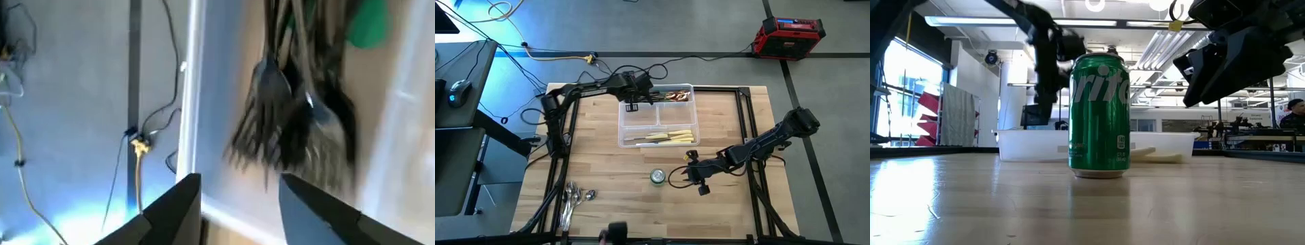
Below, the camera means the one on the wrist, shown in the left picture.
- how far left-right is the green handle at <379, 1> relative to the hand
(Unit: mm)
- It's 77 mm right.
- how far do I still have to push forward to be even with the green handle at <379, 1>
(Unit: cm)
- 8.5 cm in the pointing direction.
